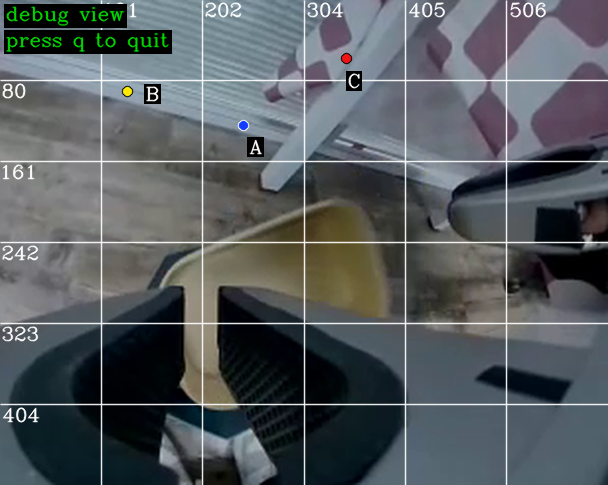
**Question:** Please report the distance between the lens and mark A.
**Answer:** 83.4 centimetres

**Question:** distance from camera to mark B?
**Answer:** 62.5 centimetres

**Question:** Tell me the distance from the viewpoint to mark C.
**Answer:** 49.1 centimetres

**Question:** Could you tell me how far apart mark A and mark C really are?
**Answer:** 43.4 centimetres

